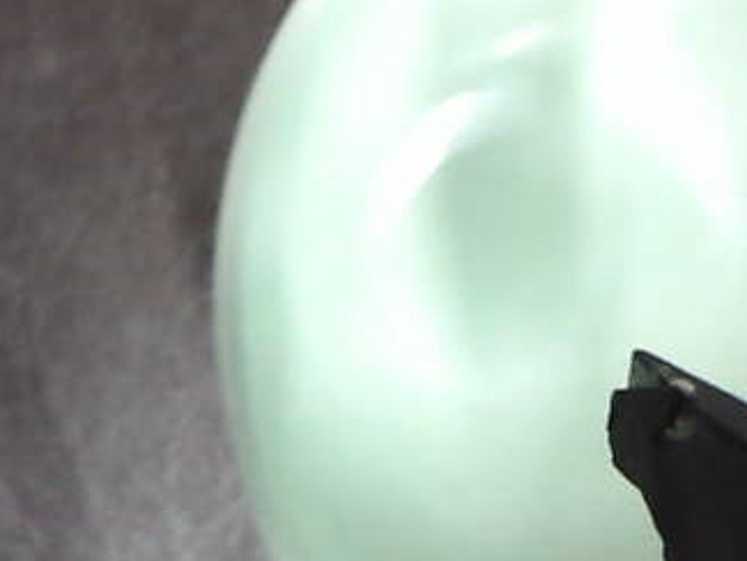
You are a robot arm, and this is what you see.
Question: In gripper-forward terms, how far away is the pale green bowl at pixel (601,247) from the tips in m? No need to be exact.
Answer: About 0.07 m, forward only.

Question: how far left-right is the pale green bowl at pixel (601,247) relative to the hand
Answer in m. No need to be exact.
Answer: 0.06 m right, more or less.

